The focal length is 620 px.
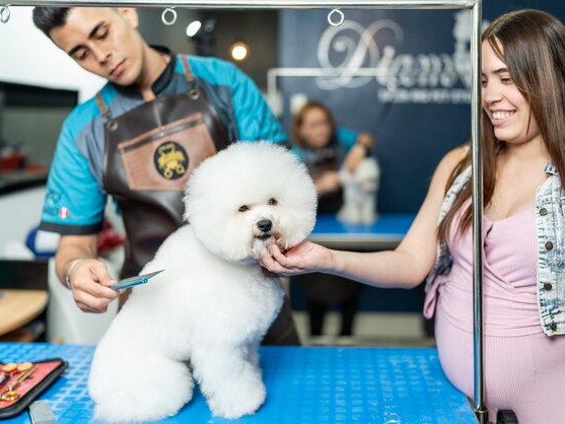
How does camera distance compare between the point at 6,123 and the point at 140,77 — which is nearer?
the point at 140,77

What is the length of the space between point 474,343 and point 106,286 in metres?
0.64

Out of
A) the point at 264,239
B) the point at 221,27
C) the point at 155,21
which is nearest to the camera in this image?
the point at 264,239

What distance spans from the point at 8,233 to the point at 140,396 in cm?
212

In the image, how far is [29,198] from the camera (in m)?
3.11

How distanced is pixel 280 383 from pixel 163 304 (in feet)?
1.03

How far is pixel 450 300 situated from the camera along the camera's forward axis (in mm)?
1242

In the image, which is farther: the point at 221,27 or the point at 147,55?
the point at 221,27

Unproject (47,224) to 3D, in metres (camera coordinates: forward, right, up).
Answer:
(1.39, -0.53, -0.03)

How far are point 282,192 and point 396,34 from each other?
11.0 feet

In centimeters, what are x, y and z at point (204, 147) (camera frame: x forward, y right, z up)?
(133, -17, 14)

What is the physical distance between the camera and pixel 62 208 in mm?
1377

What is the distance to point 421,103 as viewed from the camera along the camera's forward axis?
4.13 m

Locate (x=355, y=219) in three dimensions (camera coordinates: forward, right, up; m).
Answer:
(3.61, 0.43, -0.04)

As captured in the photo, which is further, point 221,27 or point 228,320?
point 221,27

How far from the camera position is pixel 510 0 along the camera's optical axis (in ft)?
4.15

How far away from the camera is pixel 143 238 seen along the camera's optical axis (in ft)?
4.71

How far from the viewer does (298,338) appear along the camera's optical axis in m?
1.62

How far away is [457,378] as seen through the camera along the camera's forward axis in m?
1.20

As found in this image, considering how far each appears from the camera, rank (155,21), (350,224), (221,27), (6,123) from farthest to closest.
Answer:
(350,224) > (6,123) > (221,27) > (155,21)

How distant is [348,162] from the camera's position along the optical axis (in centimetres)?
374

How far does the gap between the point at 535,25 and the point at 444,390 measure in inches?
27.8

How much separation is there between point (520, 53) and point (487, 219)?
0.31m
